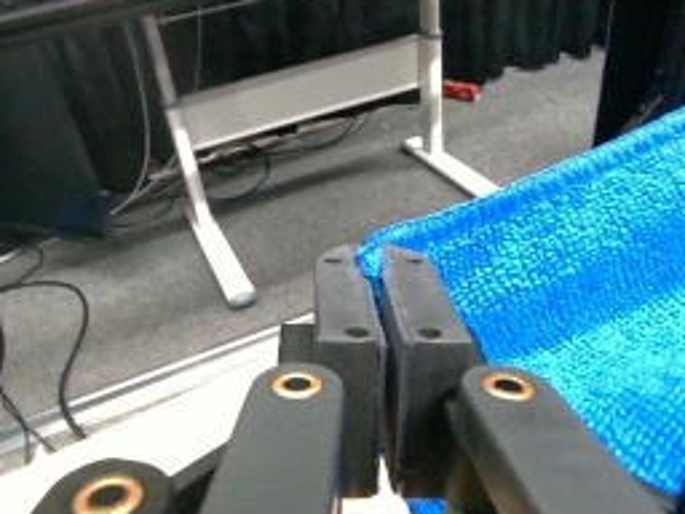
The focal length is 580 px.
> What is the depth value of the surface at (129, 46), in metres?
Maybe 1.592 metres.
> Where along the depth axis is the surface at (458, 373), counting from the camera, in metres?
Roughly 0.080 metres from the viewpoint.
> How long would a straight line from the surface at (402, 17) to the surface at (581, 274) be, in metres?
2.046 metres
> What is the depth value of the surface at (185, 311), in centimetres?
Depth: 138.4 centimetres.
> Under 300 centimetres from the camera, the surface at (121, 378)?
yep
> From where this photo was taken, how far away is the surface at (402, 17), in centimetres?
202.6 centimetres, roughly.
